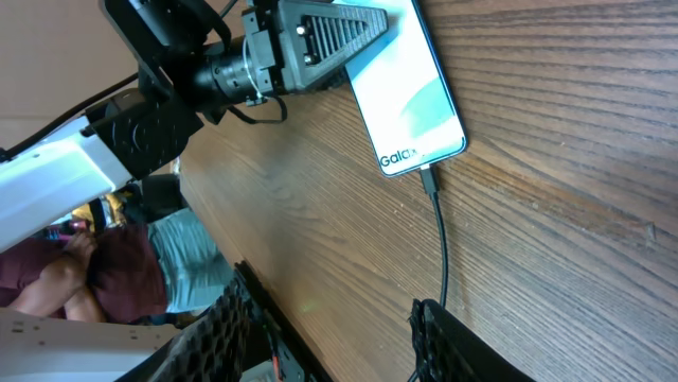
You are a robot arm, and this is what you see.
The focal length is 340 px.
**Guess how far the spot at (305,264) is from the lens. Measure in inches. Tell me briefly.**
Seen from the camera, the spot at (305,264) lies at a depth of 18.3 in.

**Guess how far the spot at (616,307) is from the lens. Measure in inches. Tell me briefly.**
Seen from the camera, the spot at (616,307) lies at a depth of 7.7 in.

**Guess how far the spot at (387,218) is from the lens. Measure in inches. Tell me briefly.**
Seen from the camera, the spot at (387,218) lies at a depth of 13.0 in.

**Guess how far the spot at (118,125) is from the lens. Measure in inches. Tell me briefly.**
Seen from the camera, the spot at (118,125) lies at a depth of 10.4 in.

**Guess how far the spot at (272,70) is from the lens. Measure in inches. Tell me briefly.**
Seen from the camera, the spot at (272,70) lies at a depth of 10.2 in.

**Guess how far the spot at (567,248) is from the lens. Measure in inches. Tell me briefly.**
Seen from the camera, the spot at (567,248) lies at a depth of 8.4 in.

